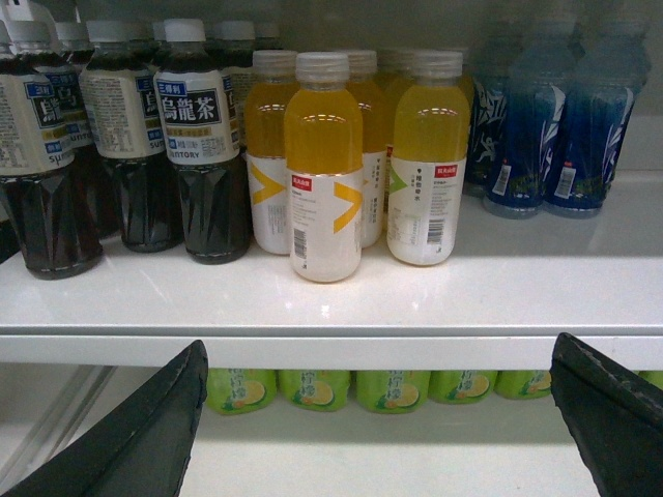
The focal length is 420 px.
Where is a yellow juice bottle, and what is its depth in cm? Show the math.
Pixel: (323, 114)
Edge pixels: (322, 53), (326, 280)
Apparent size = sqrt((326 - 322)**2 + (280 - 53)**2) = 227 px
Physical size ~ 18.2 cm
Depth = focal length * physical size / apparent size = 420 * 18.2 / 227 = 33.7 cm
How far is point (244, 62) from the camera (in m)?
0.41
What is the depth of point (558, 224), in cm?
48.9
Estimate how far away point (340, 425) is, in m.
0.55
